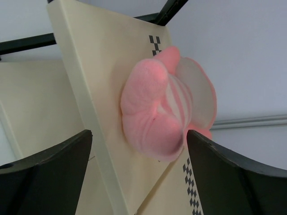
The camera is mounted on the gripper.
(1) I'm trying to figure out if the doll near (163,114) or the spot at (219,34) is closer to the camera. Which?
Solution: the doll near (163,114)
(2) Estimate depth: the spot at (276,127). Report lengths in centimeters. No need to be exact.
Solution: ~64 centimeters
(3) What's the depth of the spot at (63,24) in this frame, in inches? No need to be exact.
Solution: ~6 inches
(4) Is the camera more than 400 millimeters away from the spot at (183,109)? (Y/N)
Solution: N
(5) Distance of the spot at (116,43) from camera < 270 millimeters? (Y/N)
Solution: Y
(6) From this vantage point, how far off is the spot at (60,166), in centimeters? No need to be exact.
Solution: ~9 centimeters
